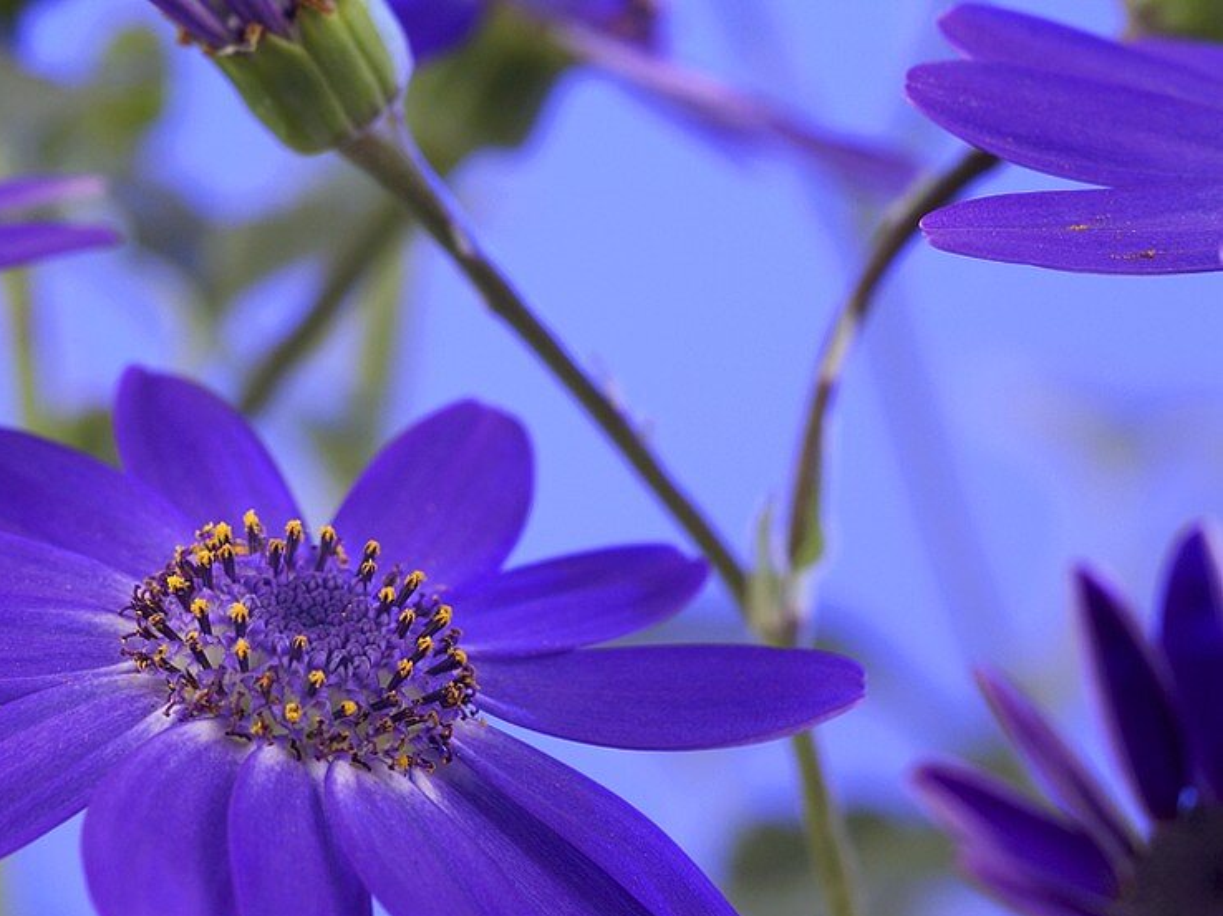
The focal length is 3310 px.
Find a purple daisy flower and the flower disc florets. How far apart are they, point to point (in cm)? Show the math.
Purple daisy flower: pixel (289, 708), depth ≈ 15.2 cm
Flower disc florets: pixel (304, 648), depth ≈ 15.7 cm
Gap in the image plane ≈ 0.3 cm
Depth gap = 15.7 - 15.2 = 0.5 cm
Straight-line distance = √(gap in the image plane² + depth gap²) = √(0.3² + 0.5²) = 0.6 cm
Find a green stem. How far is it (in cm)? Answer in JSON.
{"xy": [532, 332], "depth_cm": 15.4}
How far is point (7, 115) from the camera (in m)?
0.22
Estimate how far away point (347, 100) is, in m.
0.15
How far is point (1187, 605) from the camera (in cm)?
17.5
